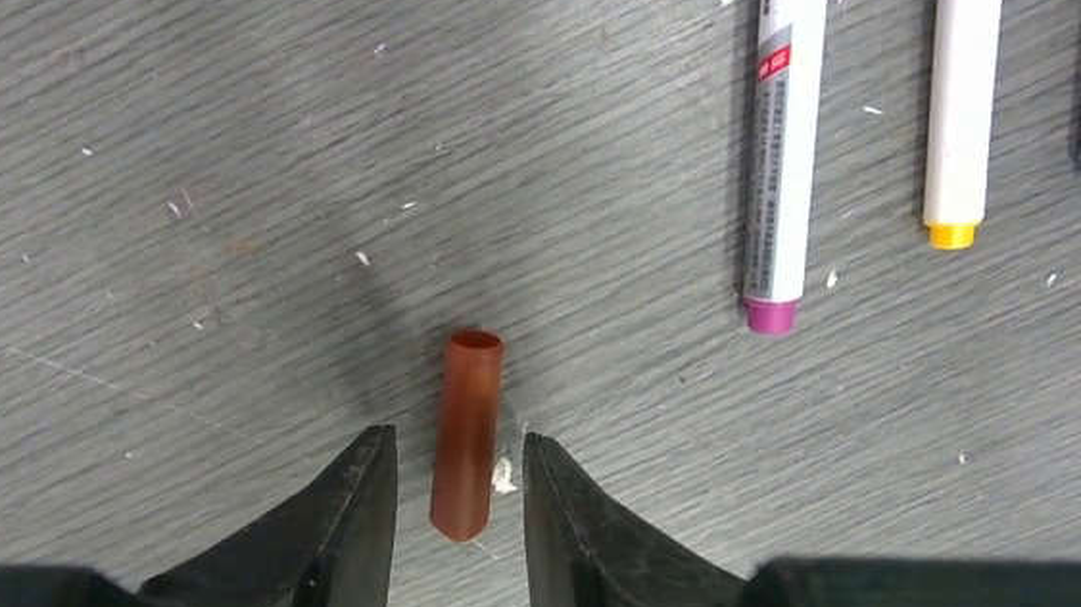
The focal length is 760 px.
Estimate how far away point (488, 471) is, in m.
0.150
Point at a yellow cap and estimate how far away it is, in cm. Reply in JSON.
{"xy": [951, 237], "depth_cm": 14.3}
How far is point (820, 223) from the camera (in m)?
0.148
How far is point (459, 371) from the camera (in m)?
0.142
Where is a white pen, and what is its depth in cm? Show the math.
Location: (968, 0)
Edge pixels: (935, 69), (996, 74)
Apparent span = √((996 - 935)² + (74 - 69)²) = 61 px
True span ≈ 1.0 cm
Depth = focal length × true span / apparent span = 760 × 1.0 / 61 = 12.5 cm
